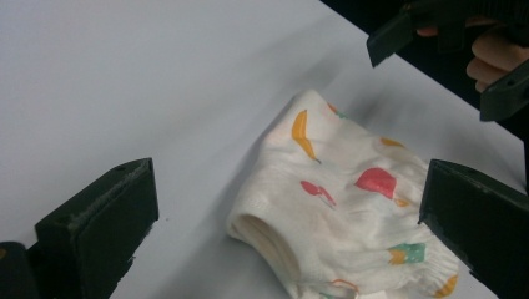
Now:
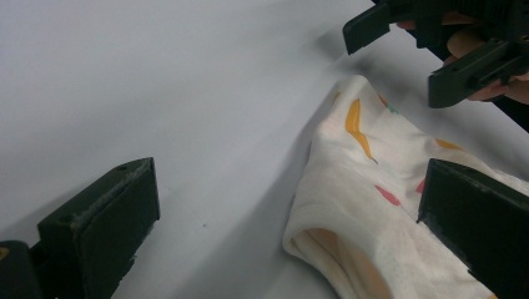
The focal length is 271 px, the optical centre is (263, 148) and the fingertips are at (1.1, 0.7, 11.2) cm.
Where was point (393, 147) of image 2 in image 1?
[339, 148]
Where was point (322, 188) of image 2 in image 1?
[253, 185]
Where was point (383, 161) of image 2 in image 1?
[327, 161]
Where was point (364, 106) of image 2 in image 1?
[312, 115]
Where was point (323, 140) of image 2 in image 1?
[266, 147]
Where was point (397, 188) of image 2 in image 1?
[336, 183]
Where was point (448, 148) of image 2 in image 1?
[389, 146]
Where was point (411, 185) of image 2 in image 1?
[351, 179]
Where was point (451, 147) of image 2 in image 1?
[392, 144]
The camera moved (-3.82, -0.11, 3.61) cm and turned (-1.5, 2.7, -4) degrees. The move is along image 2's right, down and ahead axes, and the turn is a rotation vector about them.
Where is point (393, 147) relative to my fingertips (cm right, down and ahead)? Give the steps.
Match in image 1: (339, 148)
Lens distortion: small
Without the rotation = (339, 148) rotated by (1.5, -2.7, 4) degrees = (325, 146)
Shift in x = 325 - 393 = -68 px
Pixels from centre = 325 - 263 = 62 px
Depth = (focal length · move right - pixels from centre · move ahead) / shift = (271 · (-3.82) - 62 · 3.61) / (-68) = (-1035.22 - 223.82) / (-68) = -1259.04 / (-68) = 18.5 cm
Right of the camera = (x - centre x) · depth / focal length = (393 - 263) · 18.5 / 271 = 8.9 cm
Down from the camera = (y - centre y) · depth / focal length = (147 - 148) · 18.5 / 271 = -0.1 cm
From the fingertips = (right, down, depth) - fingertips = (8.9, -0.1, 18.5) - (1.1, 0.7, 11.2) = (7.8, -0.8, 7.3) cm
Between the fingers? no
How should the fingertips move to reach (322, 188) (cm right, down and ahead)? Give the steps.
Match in image 1: (253, 185)
Lens distortion: small
Without the rotation = (253, 185) rotated by (1.5, -2.7, 4) degrees = (238, 177)
Shift in x = 238 - 322 = -84 px
Pixels from centre = 238 - 263 = -25 px
Depth = (focal length · move right - pixels from centre · move ahead) / shift = (271 · (-3.82) - (-25) · 3.61) / (-84) = (-1035.22 - (-90.25)) / (-84) = -944.97 / (-84) = 11.2 cm
Right of the camera = (x - centre x) · depth / focal length = (322 - 263) · 11.2 / 271 = 2.4 cm
Down from the camera = (y - centre y) · depth / focal length = (188 - 148) · 11.2 / 271 = 1.7 cm
From the fingertips = (right, down, depth) - fingertips = (2.4, 1.7, 11.2) - (1.1, 0.7, 11.2) = (1.3, 1.0, 0.0) cm
Between the fingers? yes
